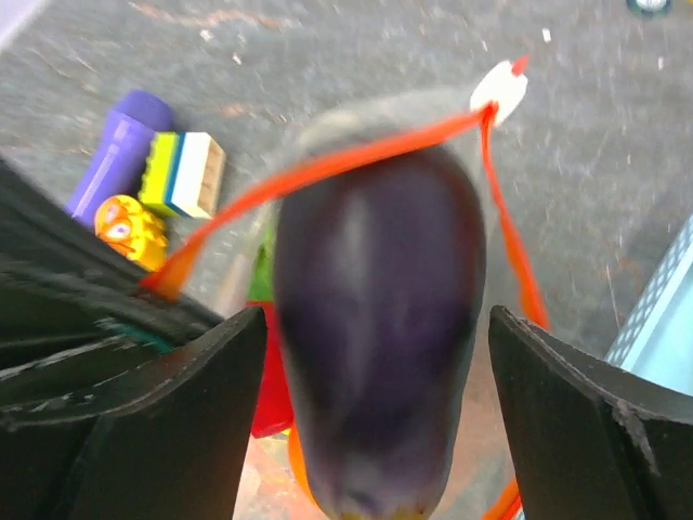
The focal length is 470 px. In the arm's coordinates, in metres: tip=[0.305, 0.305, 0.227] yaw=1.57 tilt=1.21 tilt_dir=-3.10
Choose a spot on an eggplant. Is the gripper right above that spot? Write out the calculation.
Eggplant: pixel (375, 325)
Going straight down, the gripper lands at: (377, 314)
Gap right in the image ≈ 0.002 m
Gap up in the image ≈ -0.007 m
Image right, in the arm's axes = (cos(yaw), sin(yaw)) = (cos(1.57), sin(1.57)) = (0.001, 1.000)
Image up, in the arm's axes = (-sin(yaw), cos(yaw)) = (-1.000, 0.001)
Move = gap right · image right + gap up · image up = 0.002 · (0.001, 1.000) + (-0.007) · (-1.000, 0.001) = (0.007, 0.002) m
New position = tip + move = (0.305, 0.305) + (0.007, 0.002) = (0.312, 0.307) m
Length of the move = √(0.007² + 0.002²) = 0.007 m
Lined up (within 0.02 m)? 0.007 < 0.02, so yes
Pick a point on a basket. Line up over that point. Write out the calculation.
Basket: pixel (672, 271)
Going straight down, the gripper lands at: (377, 314)
Gap right in the image ≈ 0.161 m
Gap up in the image ≈ 0.051 m
Image right, in the arm's axes = (cos(yaw), sin(yaw)) = (cos(1.57), sin(1.57)) = (0.001, 1.000)
Image up, in the arm's axes = (-sin(yaw), cos(yaw)) = (-1.000, 0.001)
Move = gap right · image right + gap up · image up = 0.161 · (0.001, 1.000) + 0.051 · (-1.000, 0.001) = (-0.051, 0.161) m
New position = tip + move = (0.305, 0.305) + (-0.051, 0.161) = (0.254, 0.466) m
Length of the move = √((-0.051)² + 0.161²) = 0.169 m
Lined up before moving (within 0.02 m)? 0.169 ≥ 0.02, so no
